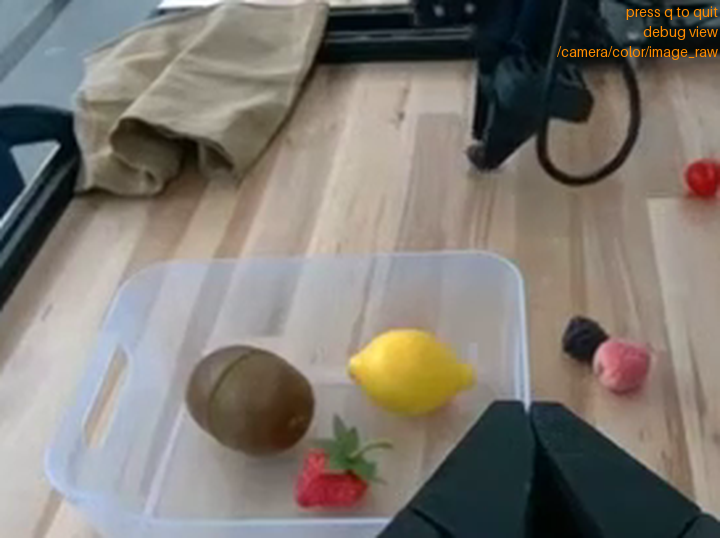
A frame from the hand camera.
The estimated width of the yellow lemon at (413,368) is 5.0 centimetres.
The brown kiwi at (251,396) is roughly 6.3 centimetres across.
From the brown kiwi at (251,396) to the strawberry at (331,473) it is 5.3 centimetres.
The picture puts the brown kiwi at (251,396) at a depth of 40.5 centimetres.
